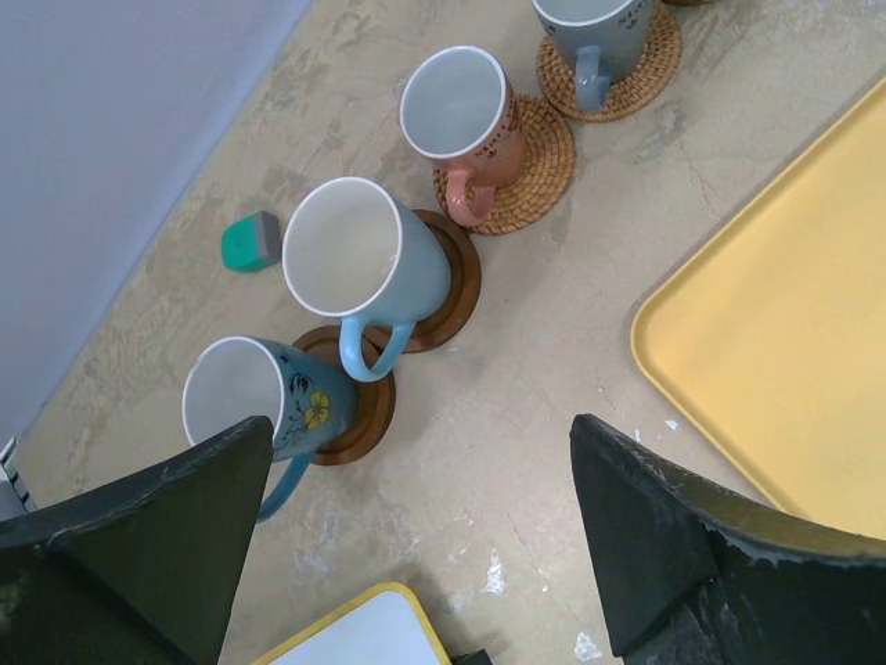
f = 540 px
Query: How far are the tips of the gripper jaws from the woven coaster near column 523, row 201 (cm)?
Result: roughly 27.2 cm
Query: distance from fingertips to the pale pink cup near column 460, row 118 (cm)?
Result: roughly 27.0 cm
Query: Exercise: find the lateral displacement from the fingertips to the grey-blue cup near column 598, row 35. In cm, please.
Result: right 9.3 cm
